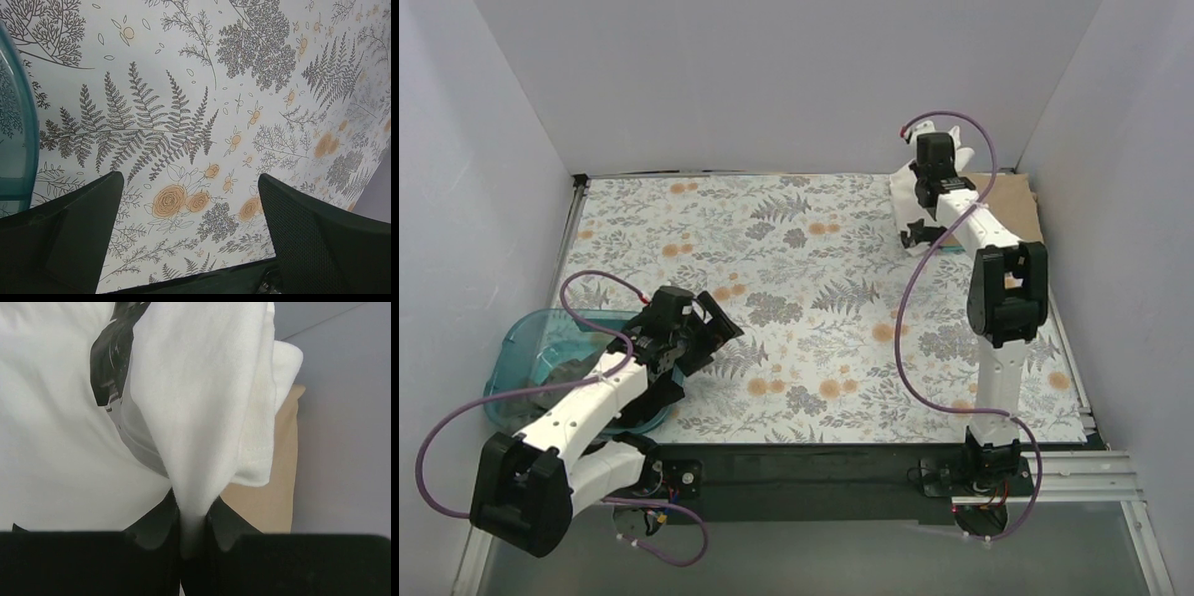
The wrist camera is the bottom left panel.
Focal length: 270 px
From the cream-white t-shirt located at x=52, y=455, how far is point x=193, y=428? Answer in a sentence. -> It's about 10.3 cm.
Give the depth of the cream-white t-shirt located at x=52, y=455 relative to the camera. Answer in a sentence. -> The cream-white t-shirt located at x=52, y=455 sits about 17.1 cm away.
How far does point x=265, y=379 lie from the point of view of this shot? Answer in a sentence. -> The camera is 15.0 cm from point x=265, y=379.
